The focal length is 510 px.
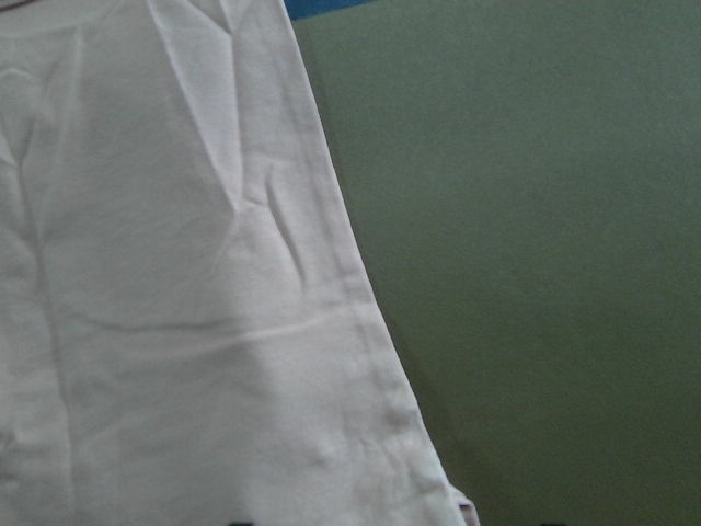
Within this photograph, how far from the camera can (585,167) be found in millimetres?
172

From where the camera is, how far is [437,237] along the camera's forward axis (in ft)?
0.565

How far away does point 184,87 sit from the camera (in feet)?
0.603

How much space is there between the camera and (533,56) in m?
0.177

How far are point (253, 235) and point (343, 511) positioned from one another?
9.5cm

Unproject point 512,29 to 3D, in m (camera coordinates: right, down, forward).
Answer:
(0.057, -0.082, 0.179)

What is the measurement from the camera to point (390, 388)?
0.167 meters

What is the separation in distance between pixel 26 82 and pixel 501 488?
8.58 inches

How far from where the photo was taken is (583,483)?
159 millimetres

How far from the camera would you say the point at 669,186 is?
0.554 ft

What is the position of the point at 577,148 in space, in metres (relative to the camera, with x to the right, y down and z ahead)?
(0.077, -0.038, 0.172)

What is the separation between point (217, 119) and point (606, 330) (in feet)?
0.495

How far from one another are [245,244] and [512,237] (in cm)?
9.1

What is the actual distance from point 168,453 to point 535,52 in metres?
0.185

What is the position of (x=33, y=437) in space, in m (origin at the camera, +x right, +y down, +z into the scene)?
(-0.104, 0.057, 0.164)

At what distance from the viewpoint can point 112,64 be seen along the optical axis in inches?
7.26

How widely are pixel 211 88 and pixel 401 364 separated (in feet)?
0.389

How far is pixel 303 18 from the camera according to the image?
18.5 cm
